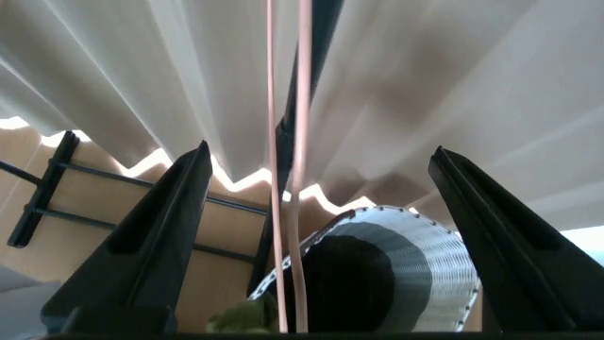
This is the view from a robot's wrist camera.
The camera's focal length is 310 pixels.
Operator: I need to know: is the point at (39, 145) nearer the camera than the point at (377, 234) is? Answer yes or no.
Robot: No
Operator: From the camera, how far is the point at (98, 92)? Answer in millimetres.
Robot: 627 millimetres
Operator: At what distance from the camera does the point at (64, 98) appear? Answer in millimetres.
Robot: 602 millimetres
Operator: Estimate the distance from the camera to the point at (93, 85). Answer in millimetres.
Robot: 606 millimetres
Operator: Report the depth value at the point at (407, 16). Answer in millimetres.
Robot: 368 millimetres
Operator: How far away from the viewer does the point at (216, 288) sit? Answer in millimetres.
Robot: 922 millimetres
